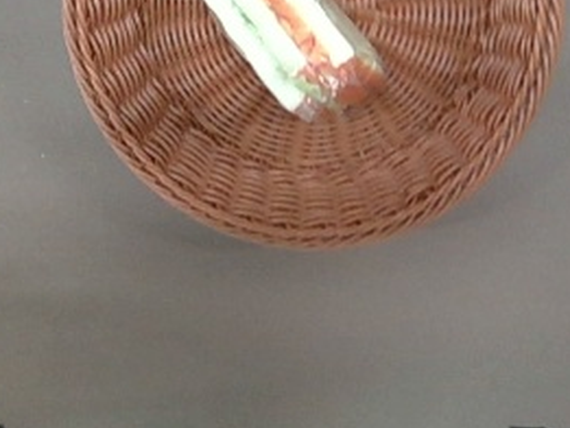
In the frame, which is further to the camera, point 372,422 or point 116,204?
point 372,422

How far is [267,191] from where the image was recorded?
558mm

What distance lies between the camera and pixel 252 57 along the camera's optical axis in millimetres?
448

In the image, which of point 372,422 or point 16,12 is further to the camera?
point 372,422

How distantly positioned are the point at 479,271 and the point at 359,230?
0.381 ft

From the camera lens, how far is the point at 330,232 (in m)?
0.54

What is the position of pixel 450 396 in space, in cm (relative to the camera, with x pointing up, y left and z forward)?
(-13.6, -12.5, 63.5)

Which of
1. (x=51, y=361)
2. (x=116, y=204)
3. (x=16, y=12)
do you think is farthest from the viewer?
(x=51, y=361)

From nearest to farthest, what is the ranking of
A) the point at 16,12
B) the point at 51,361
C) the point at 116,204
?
1. the point at 16,12
2. the point at 116,204
3. the point at 51,361

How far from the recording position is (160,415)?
2.132 ft

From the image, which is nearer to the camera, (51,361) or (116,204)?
(116,204)

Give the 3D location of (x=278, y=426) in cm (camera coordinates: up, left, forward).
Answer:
(-16.0, 0.4, 65.0)

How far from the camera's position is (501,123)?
0.51m

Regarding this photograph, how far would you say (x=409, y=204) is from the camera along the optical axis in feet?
1.75

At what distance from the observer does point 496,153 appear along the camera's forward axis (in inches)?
20.21

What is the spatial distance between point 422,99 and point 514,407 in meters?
0.25

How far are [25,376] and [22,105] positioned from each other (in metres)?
0.21

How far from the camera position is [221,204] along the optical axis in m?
0.54

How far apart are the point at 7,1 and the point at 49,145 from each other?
0.323 feet

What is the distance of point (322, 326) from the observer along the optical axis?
24.41 inches

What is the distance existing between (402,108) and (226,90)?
116 millimetres

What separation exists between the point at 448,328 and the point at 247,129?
20.8 centimetres

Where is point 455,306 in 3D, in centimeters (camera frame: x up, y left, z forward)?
(-6.6, -12.3, 61.0)
